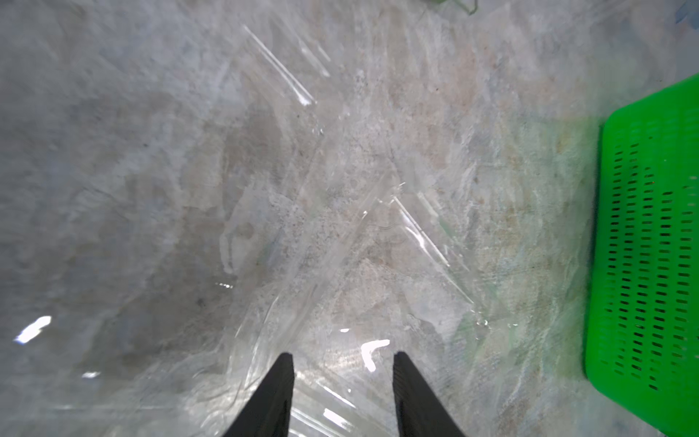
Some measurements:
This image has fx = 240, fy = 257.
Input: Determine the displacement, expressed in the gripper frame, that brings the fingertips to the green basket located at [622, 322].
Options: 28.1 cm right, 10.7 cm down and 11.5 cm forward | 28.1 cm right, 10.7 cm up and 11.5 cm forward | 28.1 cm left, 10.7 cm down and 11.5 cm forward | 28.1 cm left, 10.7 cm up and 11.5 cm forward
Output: 28.1 cm right, 10.7 cm down and 11.5 cm forward
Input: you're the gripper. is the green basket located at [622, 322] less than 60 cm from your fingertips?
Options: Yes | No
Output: Yes
